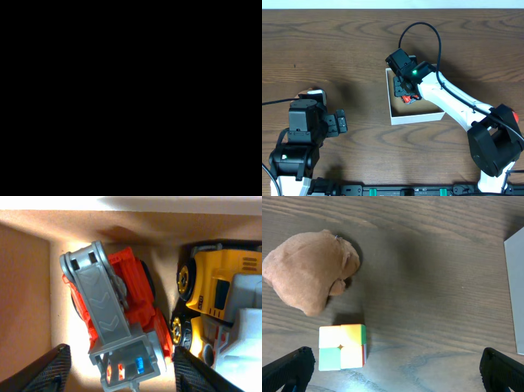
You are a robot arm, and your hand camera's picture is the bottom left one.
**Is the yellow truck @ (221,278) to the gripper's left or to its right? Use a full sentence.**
To line up with the yellow truck @ (221,278), the gripper must shift right.

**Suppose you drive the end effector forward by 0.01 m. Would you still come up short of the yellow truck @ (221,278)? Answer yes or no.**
Yes

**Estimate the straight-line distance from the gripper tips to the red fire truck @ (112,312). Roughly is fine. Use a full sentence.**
Right now, the red fire truck @ (112,312) is 1 in from the gripper tips.

